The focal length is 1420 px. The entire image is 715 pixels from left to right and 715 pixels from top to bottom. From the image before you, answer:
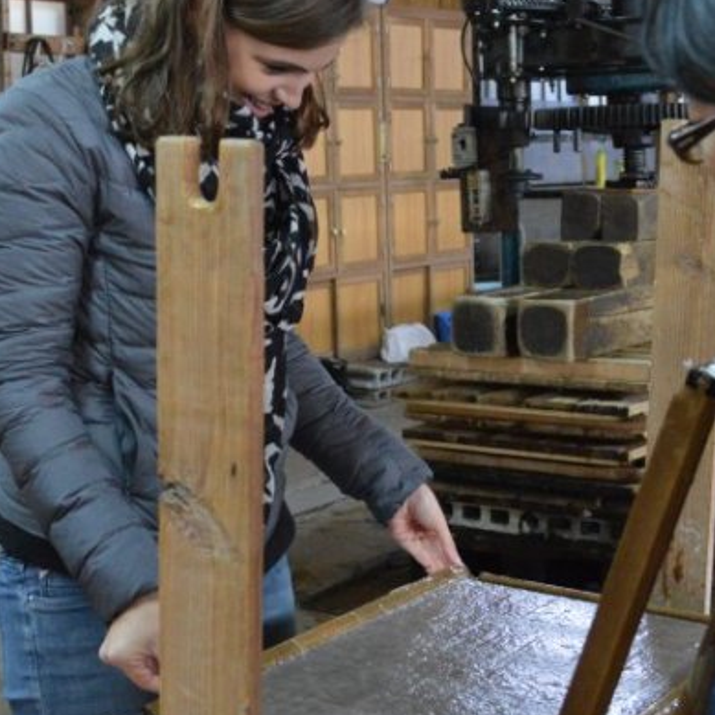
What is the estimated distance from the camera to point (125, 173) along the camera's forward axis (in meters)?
1.53

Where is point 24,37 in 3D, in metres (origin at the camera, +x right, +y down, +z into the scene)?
(-1.37, -1.32, 5.89)

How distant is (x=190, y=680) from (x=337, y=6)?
31.3 inches

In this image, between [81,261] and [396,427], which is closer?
[81,261]

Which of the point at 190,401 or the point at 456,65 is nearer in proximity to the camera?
the point at 190,401

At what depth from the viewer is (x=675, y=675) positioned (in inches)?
58.8

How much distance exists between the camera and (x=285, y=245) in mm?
1710

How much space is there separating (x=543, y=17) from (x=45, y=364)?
2.90 metres

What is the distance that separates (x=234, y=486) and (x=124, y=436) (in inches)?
23.0

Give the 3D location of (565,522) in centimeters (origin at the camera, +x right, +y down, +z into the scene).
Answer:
(58, 46, 397)

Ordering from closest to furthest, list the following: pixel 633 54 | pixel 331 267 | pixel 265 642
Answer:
pixel 265 642 → pixel 633 54 → pixel 331 267

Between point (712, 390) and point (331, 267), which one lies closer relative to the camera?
point (712, 390)

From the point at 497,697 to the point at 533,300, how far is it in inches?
101

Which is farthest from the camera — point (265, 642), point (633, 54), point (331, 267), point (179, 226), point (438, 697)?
point (331, 267)

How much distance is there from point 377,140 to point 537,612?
7.17 m

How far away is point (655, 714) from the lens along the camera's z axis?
1.39 m

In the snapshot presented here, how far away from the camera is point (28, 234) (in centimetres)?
148

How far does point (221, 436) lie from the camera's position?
1.01 metres

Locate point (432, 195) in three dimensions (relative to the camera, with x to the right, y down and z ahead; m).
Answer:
(0.49, -1.05, 9.25)

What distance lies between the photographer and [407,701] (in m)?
1.43

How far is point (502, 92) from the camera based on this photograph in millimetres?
4151

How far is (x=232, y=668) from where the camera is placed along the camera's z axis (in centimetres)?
102

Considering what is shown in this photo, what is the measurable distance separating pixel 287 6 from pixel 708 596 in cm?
95
